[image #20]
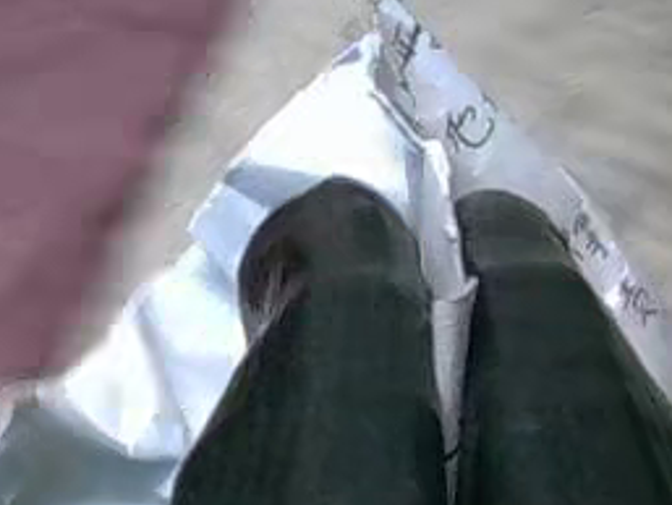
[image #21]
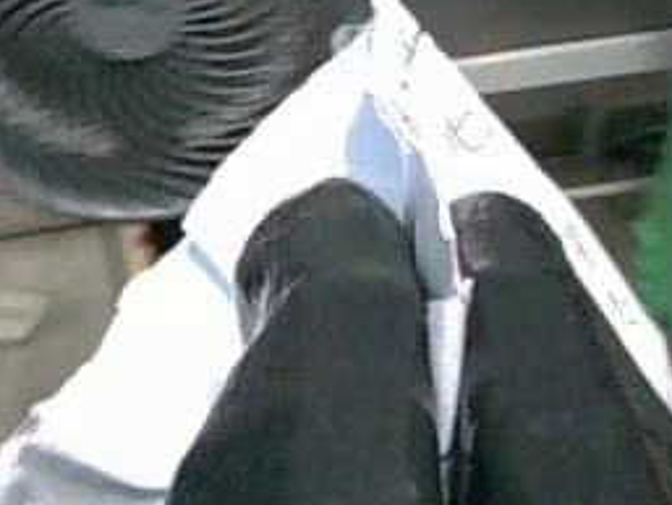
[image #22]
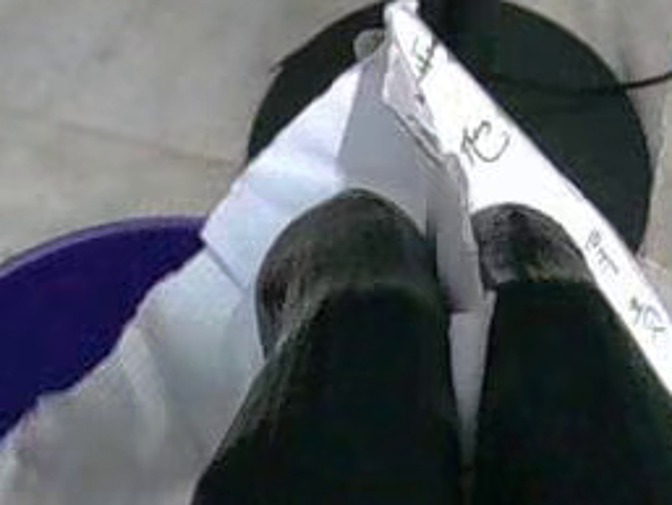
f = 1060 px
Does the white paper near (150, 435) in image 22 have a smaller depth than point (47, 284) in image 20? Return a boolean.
True
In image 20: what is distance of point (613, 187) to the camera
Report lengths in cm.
66.4 centimeters.
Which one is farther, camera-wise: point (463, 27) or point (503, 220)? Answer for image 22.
Point (463, 27).
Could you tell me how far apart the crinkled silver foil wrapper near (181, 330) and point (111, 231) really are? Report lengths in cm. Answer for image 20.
54.4 centimeters.
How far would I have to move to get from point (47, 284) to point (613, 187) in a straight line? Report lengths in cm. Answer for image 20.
34.5 centimeters.
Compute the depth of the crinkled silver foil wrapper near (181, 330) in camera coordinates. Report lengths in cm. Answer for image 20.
11.8 centimeters.
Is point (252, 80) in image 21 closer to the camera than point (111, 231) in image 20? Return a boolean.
True
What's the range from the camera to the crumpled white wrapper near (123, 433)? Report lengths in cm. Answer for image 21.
9.7 centimeters.
